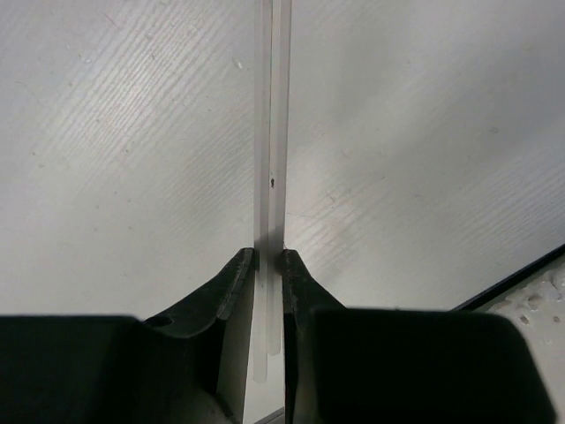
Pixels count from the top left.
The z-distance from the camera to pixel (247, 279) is 117 millimetres.
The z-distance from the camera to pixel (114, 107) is 201 millimetres.
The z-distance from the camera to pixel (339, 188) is 211 millimetres.
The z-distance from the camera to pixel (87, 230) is 236 millimetres.
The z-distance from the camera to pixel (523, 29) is 171 millimetres.
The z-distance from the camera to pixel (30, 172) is 221 millimetres.
